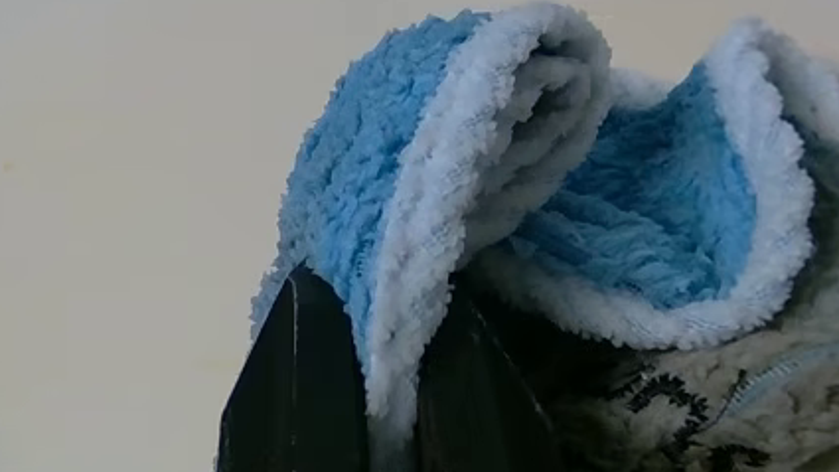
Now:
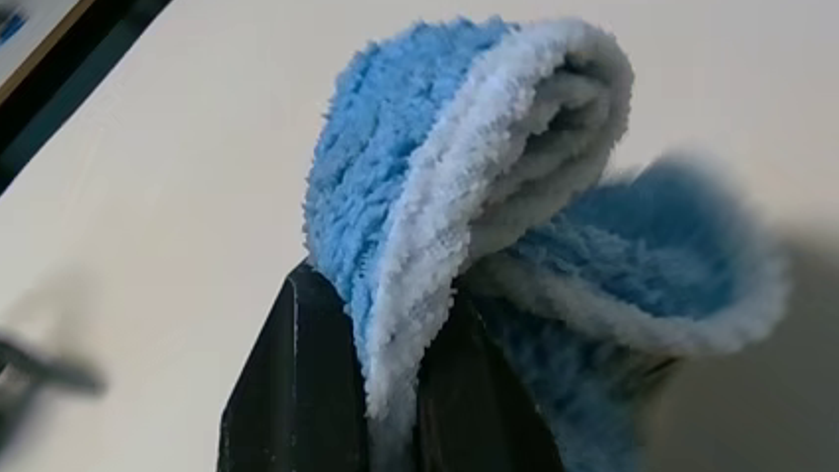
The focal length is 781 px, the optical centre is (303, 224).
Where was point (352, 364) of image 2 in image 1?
on the gripper
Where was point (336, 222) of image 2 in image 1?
moved
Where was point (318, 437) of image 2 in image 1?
on the gripper
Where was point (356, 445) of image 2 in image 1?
on the gripper
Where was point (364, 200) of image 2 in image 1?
moved
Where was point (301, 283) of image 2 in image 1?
on the gripper
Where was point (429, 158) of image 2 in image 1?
moved
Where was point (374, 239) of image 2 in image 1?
moved
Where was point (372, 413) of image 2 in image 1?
on the gripper
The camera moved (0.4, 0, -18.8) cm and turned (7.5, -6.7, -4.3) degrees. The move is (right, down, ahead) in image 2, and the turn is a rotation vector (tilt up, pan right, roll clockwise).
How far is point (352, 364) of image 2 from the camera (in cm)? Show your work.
Match in image 1: it moves with the camera, so can't triangulate
Depth ~ 9.3 cm
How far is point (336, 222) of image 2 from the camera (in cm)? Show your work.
Match in image 1: it moved, so can't triangulate
Depth ~ 11.1 cm
